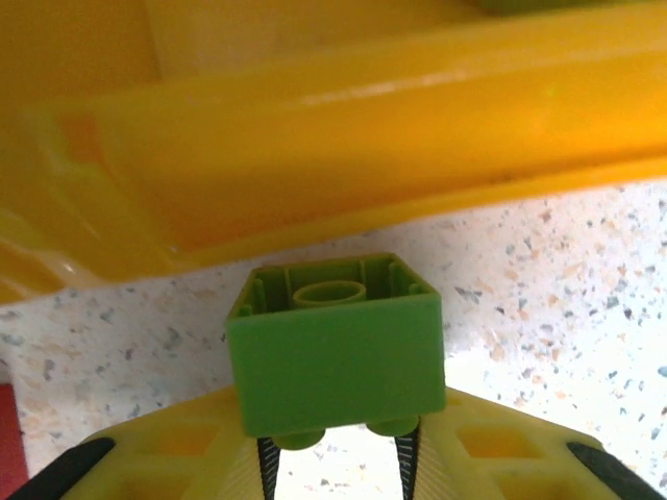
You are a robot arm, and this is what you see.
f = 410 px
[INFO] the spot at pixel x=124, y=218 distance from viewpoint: 8.0 cm
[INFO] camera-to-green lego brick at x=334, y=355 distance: 6.3 cm
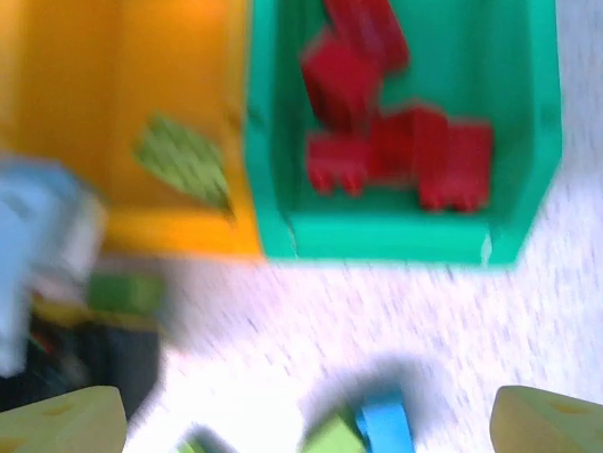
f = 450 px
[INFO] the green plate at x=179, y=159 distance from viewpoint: 25.0 cm
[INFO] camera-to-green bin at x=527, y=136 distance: 17.5 cm
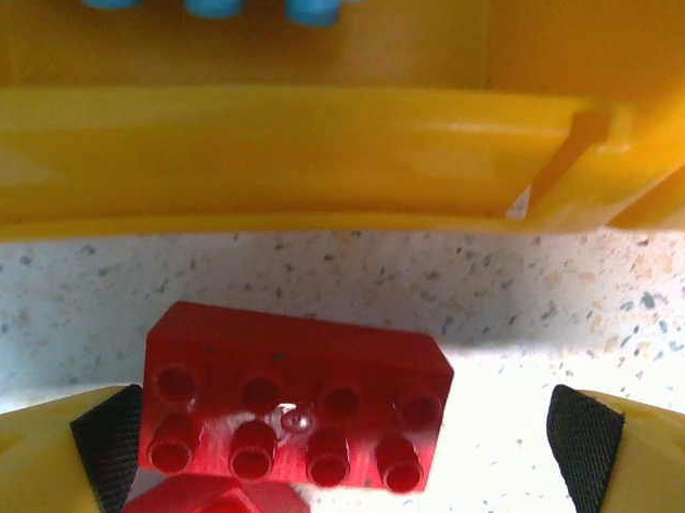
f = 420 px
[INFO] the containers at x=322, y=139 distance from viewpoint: 5.4 cm
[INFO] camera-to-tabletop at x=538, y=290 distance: 10.7 cm
